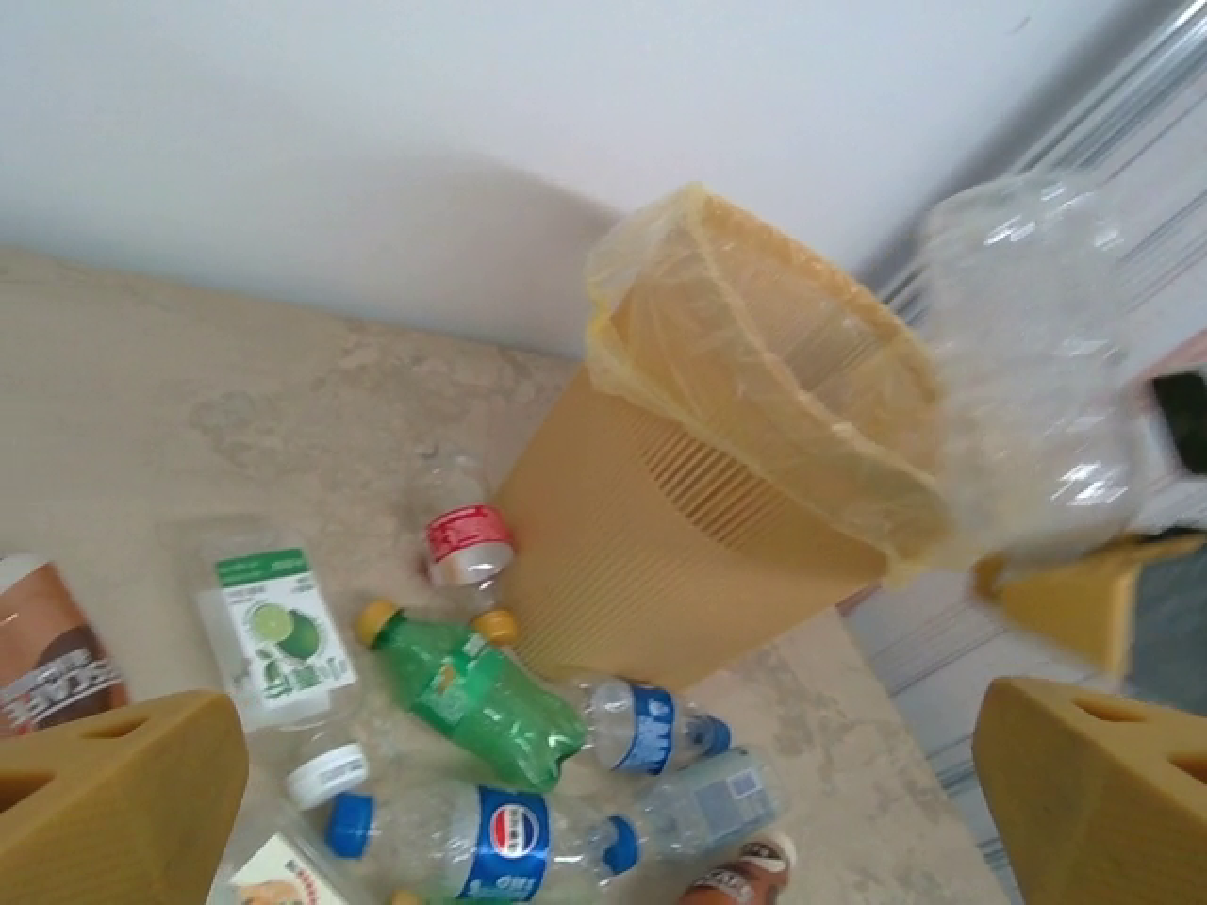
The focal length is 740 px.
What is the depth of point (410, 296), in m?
0.714
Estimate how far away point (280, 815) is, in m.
0.386
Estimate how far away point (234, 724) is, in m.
0.095
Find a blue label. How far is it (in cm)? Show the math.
Pixel: (510, 866)
Endpoints: (478, 842), (548, 857)
Apparent span = √((548 - 478)² + (857 - 842)²) = 72 px
Actual span ≈ 4.0 cm
Depth = focal length · actual span / apparent span = 740 · 4.0 / 72 = 41.1 cm
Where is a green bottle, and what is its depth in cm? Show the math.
Pixel: (462, 687)
Endpoints: (361, 613), (562, 760)
Apparent span = √((562 - 361)² + (760 - 613)²) = 249 px
Actual span ≈ 15.5 cm
Depth = focal length · actual span / apparent span = 740 · 15.5 / 249 = 46.1 cm
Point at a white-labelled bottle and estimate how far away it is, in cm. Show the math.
Pixel: (644, 730)
Endpoints: (647, 771), (654, 687)
Apparent span = √((654 - 647)² + (771 - 687)²) = 84 px
Actual span ≈ 5.7 cm
Depth = focal length · actual span / apparent span = 740 · 5.7 / 84 = 50.2 cm
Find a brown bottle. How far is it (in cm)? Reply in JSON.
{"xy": [757, 875], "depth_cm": 47.8}
